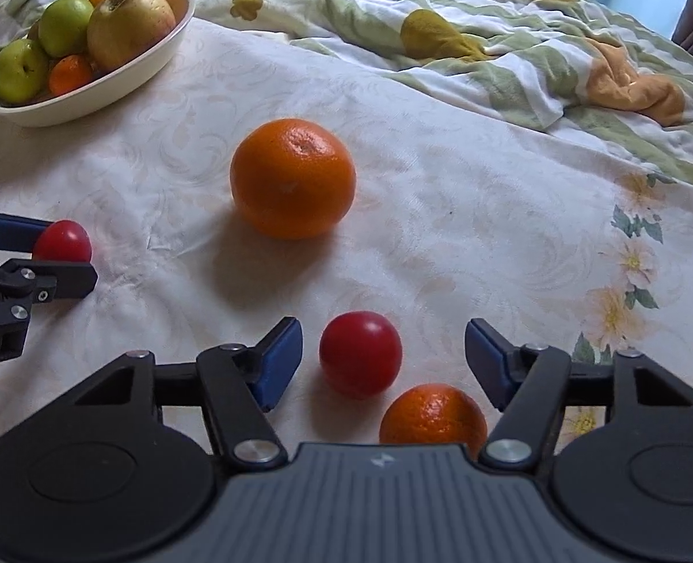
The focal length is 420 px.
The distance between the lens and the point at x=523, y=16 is 0.690 meters.
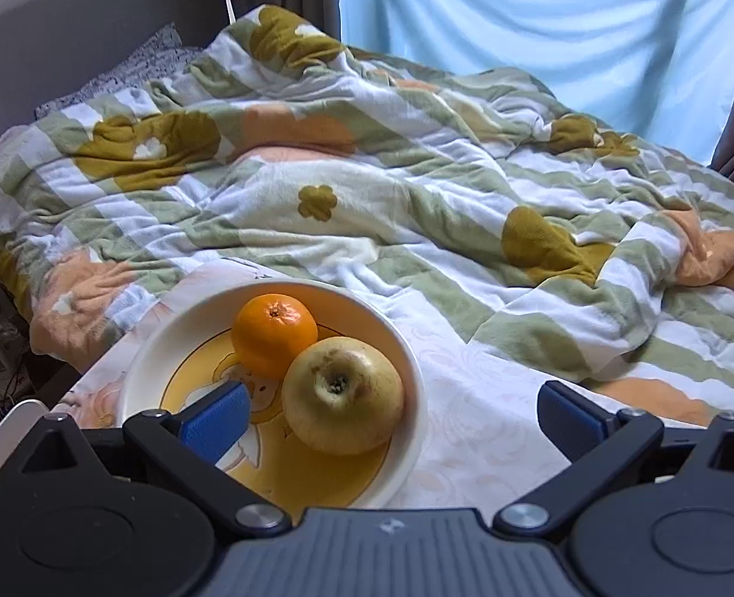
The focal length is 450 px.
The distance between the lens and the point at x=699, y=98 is 0.968 meters.
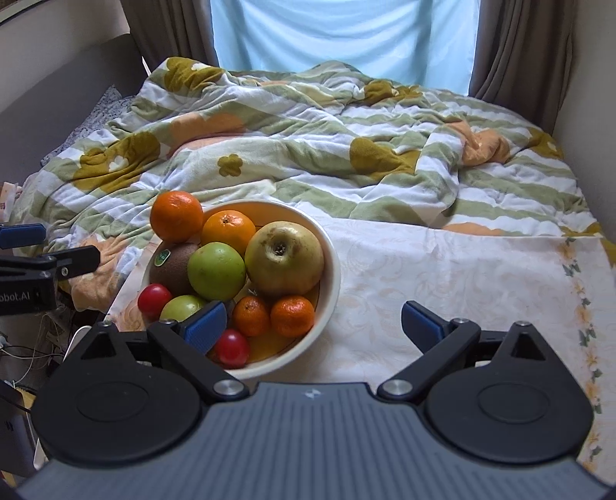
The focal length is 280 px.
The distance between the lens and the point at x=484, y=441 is 0.035 meters.
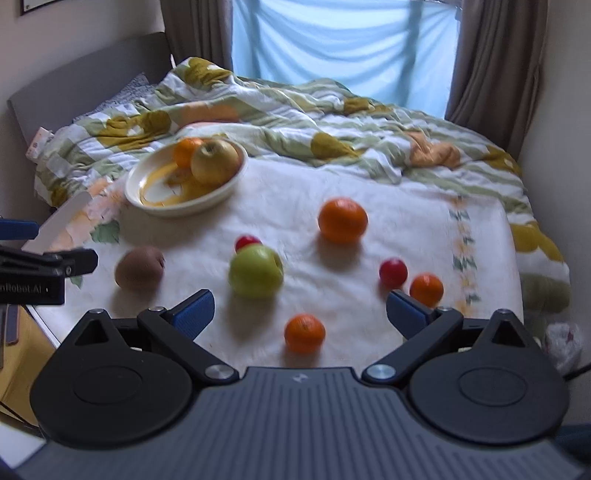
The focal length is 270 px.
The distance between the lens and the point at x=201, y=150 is 0.356 meters.
